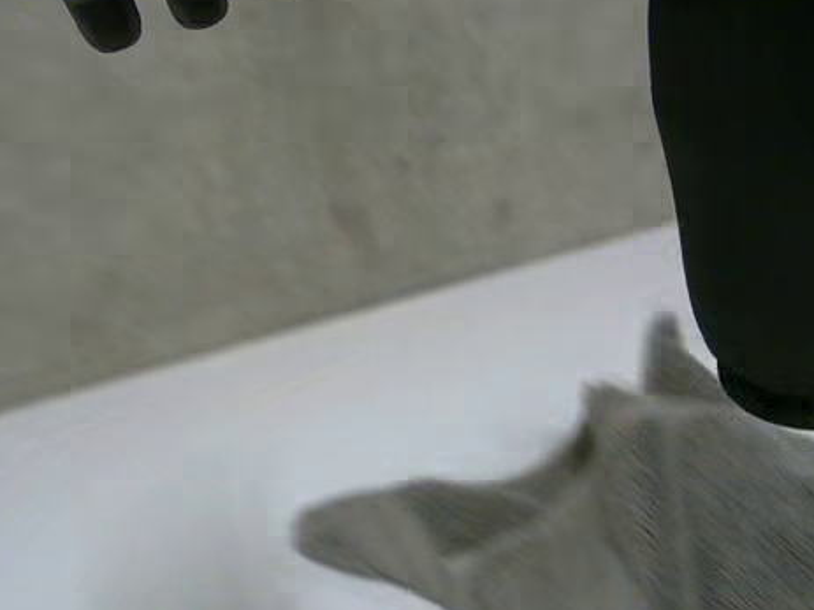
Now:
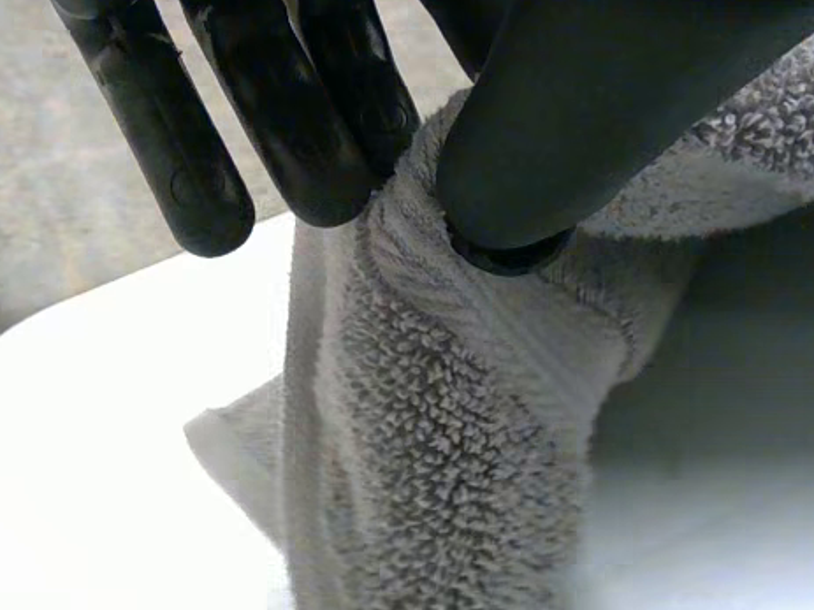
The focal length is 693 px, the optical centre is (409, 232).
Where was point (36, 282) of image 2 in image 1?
out of view
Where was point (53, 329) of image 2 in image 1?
out of view
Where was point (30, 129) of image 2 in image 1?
out of view
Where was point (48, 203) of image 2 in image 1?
out of view
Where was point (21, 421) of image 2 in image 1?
out of view
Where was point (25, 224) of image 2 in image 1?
out of view
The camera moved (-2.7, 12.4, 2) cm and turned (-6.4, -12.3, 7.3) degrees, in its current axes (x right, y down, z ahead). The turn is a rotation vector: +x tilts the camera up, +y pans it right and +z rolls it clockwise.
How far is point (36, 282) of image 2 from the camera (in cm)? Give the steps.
Match in image 1: out of view, so can't triangulate
Depth by eye ~ 66.8 cm
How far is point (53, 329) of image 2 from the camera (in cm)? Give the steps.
Match in image 1: out of view, so can't triangulate
Depth by eye ~ 60.6 cm
